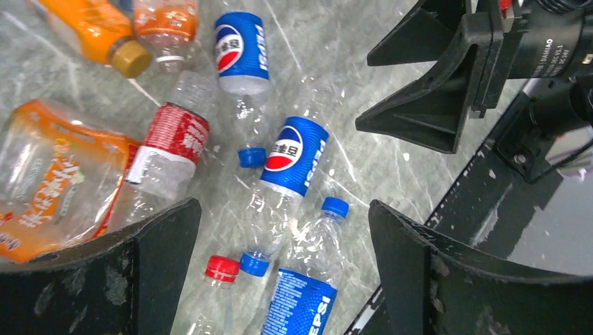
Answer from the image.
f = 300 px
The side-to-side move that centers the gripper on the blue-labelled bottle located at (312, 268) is 2.4cm right.
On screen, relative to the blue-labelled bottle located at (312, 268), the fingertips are higher.
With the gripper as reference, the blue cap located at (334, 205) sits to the right.
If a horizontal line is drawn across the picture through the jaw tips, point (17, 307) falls below it.
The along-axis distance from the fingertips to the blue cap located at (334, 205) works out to 10.3cm.
